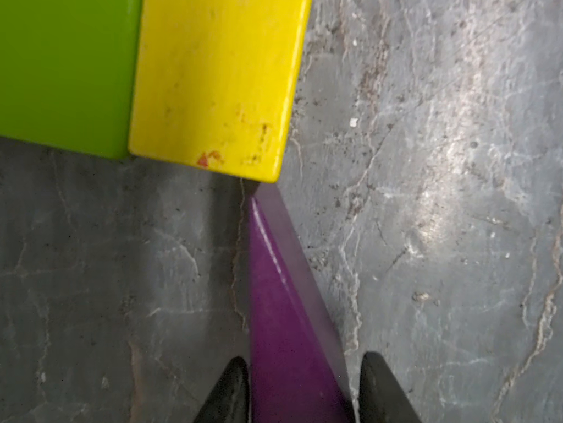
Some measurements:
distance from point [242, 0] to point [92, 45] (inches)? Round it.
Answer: 1
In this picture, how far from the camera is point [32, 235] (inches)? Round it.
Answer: 4
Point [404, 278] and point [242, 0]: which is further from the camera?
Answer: point [404, 278]
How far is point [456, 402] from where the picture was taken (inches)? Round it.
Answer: 5
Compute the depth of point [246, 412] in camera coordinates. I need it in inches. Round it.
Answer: 4
